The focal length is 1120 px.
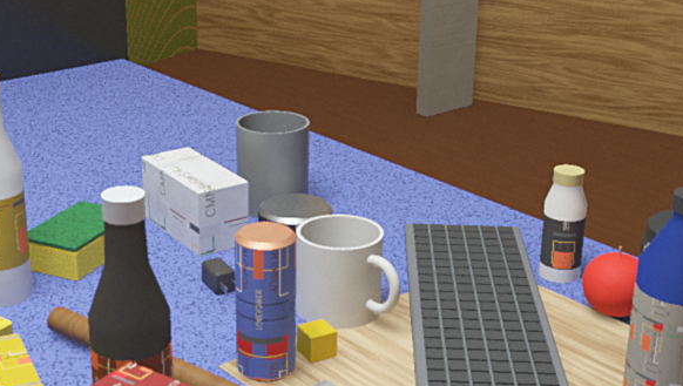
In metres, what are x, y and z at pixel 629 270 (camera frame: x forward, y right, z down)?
(1.093, 0.275, 0.074)

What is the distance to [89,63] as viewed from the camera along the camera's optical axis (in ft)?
6.426

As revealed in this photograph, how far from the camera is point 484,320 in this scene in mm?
1071

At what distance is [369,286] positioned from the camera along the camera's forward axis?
108.0 cm

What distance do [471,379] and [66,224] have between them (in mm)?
485

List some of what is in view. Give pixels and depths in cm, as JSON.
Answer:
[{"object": "plug", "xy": [217, 276], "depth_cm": 113.4}, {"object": "box", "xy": [195, 200], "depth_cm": 121.1}, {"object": "bottle", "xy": [676, 323], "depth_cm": 89.2}]

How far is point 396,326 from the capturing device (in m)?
1.091

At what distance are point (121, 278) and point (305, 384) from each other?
0.857ft

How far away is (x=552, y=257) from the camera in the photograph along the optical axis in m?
1.185

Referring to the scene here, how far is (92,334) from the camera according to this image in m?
0.801

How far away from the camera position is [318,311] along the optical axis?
3.550 ft

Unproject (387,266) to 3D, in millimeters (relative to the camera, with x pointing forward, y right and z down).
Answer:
(1052, 43, 69)

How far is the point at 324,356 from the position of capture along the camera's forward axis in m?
1.026

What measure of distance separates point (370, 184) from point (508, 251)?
10.91 inches

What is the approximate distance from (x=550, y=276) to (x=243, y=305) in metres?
0.379
